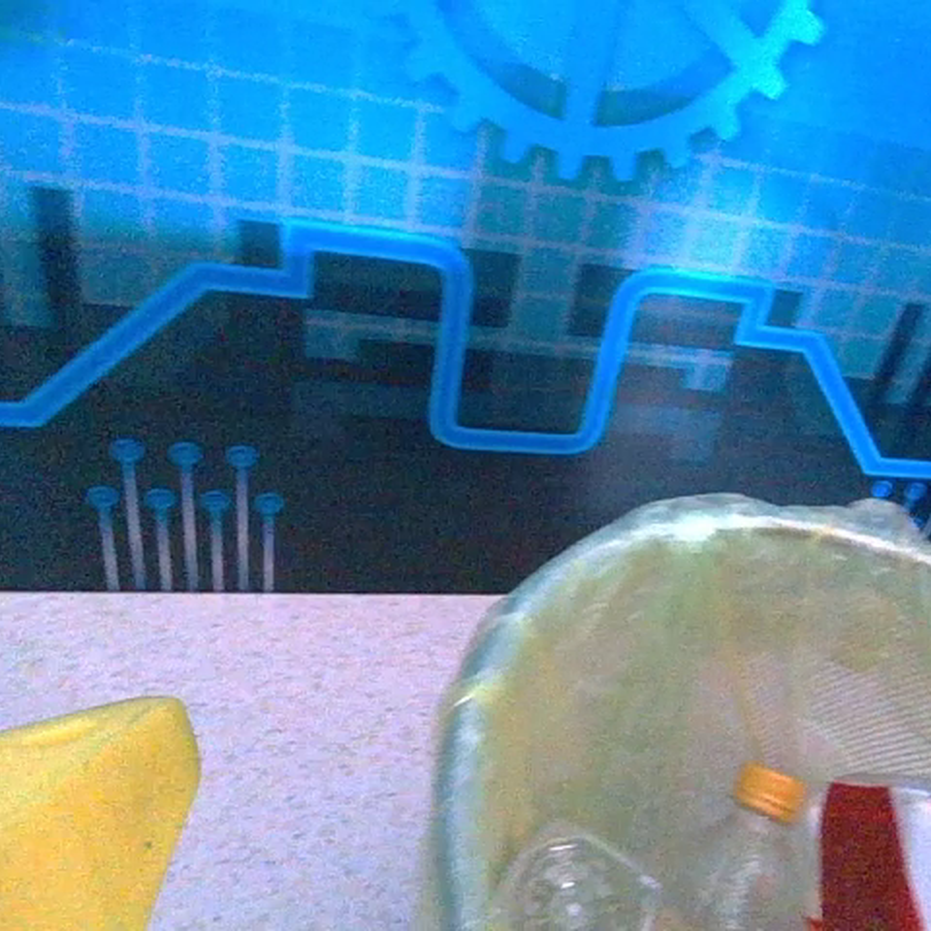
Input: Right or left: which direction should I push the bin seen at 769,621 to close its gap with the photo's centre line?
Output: Left.
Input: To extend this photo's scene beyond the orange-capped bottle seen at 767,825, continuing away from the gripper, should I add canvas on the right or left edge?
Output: Right.
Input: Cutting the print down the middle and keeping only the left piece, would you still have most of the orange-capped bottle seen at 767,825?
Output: No.
